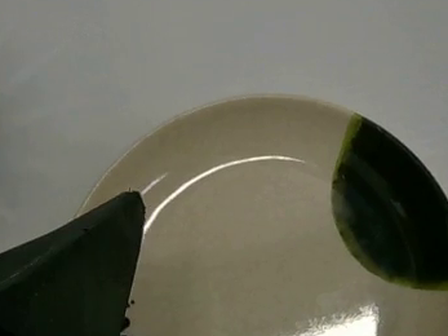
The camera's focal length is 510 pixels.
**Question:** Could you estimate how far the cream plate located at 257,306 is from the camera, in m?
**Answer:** Somewhere near 0.195 m.

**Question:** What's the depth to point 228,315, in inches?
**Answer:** I'd say 7.7 in.

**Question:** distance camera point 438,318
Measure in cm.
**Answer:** Roughly 17.7 cm.

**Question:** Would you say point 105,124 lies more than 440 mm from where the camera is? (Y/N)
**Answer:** N

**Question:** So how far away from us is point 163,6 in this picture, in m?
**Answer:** Roughly 0.262 m from the viewpoint.

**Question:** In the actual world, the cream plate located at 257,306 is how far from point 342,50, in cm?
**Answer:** Roughly 12.5 cm in a straight line.

